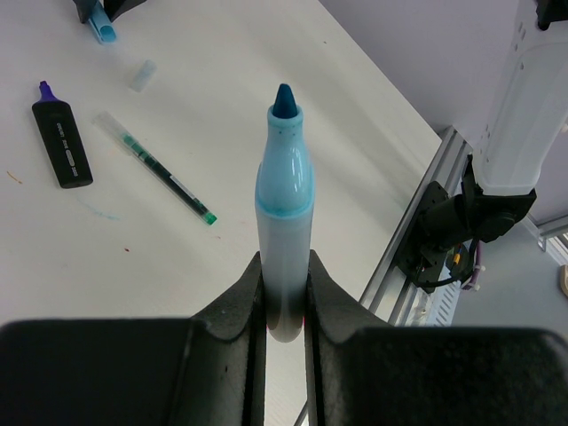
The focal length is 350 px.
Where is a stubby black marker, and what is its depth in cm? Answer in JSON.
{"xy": [51, 113], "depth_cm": 28.3}
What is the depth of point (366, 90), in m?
0.589
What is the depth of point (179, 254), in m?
0.308
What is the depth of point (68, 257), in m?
0.261
